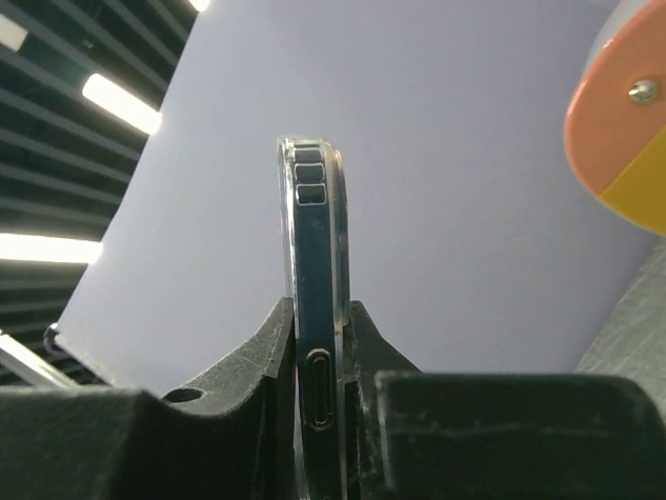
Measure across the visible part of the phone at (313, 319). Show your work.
Real size ~ 1.3 cm
Opposite edges: (295, 321), (348, 318)
Size in pixels = sqrt((348 - 295)**2 + (321 - 318)**2) = 53 px
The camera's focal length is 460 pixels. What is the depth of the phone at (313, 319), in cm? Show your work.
Distance from the camera = focal length * real size / size in pixels = 460 * 1.3 / 53 = 11.3 cm
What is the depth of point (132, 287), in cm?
88.9
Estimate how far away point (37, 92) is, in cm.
237.1
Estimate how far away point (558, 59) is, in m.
0.712
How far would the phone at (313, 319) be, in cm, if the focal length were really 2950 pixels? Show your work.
Distance from the camera = focal length * real size / size in pixels = 2950 * 1.3 / 53 = 72.4 cm
